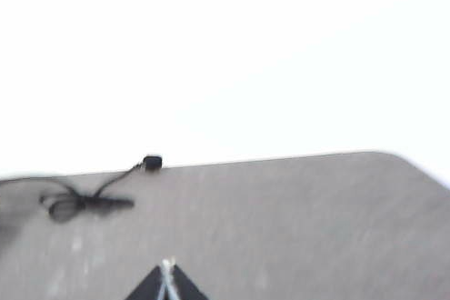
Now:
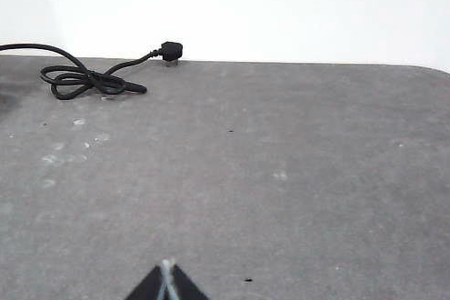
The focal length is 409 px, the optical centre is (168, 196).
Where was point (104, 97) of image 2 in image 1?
[96, 216]
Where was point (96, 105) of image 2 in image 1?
[91, 225]
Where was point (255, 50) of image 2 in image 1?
[226, 153]
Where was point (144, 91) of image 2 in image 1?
[131, 205]
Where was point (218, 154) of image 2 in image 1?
[205, 265]
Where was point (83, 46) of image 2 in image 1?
[73, 165]
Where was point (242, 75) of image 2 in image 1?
[217, 177]
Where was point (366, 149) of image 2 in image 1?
[334, 245]
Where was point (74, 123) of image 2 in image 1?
[72, 247]
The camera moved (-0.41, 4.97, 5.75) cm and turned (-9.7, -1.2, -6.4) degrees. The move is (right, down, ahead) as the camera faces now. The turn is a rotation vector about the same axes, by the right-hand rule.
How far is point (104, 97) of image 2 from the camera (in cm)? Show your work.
Same point in image 1: (96, 216)
Lens distortion: small
With the camera's turn undone = (96, 216) rotated by (9.7, 1.2, 6.4) degrees = (106, 139)
Disparity in y = 139 - 97 = 42 px
Pixels from centre = 139 - 196 = -57 px
Depth = (focal length · move down - pixels from centre · move ahead) / disparity = (409 · 4.97 - (-57) · 5.75) / 42 = (2032.73 - (-327.75)) / 42 = 2360.48 / 42 = 56.2 cm
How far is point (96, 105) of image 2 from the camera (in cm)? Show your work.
Same point in image 1: (91, 225)
Lens distortion: small
With the camera's turn undone = (91, 225) rotated by (9.7, 1.2, 6.4) degrees = (101, 147)
Disparity in y = 147 - 105 = 42 px
Pixels from centre = 147 - 196 = -49 px
Depth = (focal length · move down - pixels from centre · move ahead) / disparity = (409 · 4.97 - (-49) · 5.75) / 42 = (2032.73 - (-281.75)) / 42 = 2314.48 / 42 = 55.1 cm
